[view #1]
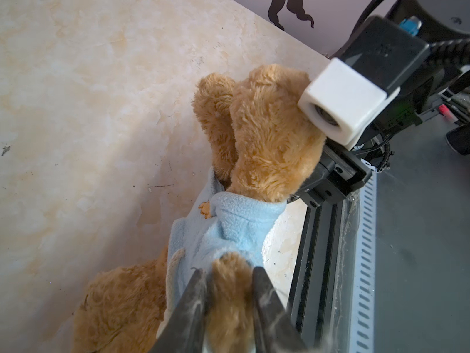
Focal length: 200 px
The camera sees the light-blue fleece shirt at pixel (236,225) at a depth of 12.3 cm.
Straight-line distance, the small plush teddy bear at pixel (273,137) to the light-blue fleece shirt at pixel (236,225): 5.5 cm.
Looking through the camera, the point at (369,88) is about 8.7 cm away.
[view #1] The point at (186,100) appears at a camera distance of 34.6 cm.
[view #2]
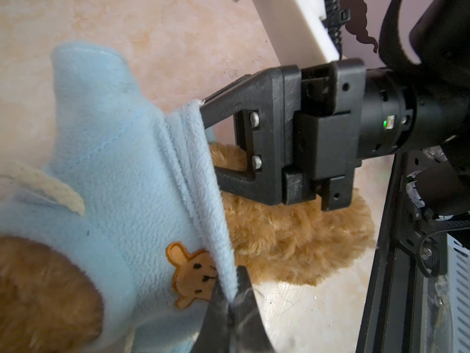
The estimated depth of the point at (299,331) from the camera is 19.4 cm.
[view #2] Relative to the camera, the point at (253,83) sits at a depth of 8.9 cm.
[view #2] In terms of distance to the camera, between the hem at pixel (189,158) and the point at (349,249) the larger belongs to the point at (349,249).
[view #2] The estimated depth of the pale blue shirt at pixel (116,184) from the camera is 8.5 cm.
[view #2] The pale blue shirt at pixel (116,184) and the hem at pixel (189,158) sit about 3.4 cm from each other.
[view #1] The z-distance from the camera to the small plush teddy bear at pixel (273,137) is 11.9 cm.
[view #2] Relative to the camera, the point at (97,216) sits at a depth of 8.5 cm.
